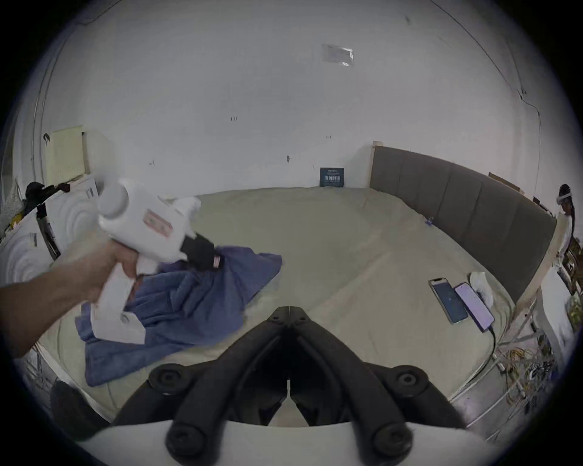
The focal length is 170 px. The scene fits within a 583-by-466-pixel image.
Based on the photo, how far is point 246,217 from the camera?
66.6 cm

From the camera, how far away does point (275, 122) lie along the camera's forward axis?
0.916 meters

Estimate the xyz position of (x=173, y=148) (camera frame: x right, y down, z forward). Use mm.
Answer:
(-781, -562, 877)

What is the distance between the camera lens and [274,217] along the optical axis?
0.661 metres

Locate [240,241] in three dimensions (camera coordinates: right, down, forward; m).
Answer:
(-0.157, 0.024, 0.520)

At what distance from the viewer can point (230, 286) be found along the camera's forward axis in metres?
0.323

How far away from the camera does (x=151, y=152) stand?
851 millimetres

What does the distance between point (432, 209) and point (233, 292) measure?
2.588 feet

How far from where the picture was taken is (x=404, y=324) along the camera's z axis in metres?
0.268

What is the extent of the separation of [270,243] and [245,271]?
0.552 ft

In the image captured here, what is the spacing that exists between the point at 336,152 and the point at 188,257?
1.103m

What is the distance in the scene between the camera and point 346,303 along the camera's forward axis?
0.328 meters

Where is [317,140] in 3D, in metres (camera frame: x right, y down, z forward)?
(0.167, -0.598, 1.006)

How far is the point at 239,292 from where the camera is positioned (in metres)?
0.328

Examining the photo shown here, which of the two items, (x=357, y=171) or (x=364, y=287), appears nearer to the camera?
(x=364, y=287)

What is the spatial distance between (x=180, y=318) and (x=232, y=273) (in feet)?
0.483

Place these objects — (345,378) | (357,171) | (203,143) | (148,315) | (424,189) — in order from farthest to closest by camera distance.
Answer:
(357,171) > (203,143) > (424,189) > (148,315) > (345,378)

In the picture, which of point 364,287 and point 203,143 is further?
point 203,143

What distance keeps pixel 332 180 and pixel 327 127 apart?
0.374 metres

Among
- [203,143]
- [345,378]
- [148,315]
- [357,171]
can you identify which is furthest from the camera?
[357,171]

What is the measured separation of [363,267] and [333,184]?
2.864 feet

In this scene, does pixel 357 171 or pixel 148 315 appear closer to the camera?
pixel 148 315

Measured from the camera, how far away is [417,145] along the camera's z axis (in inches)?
41.66
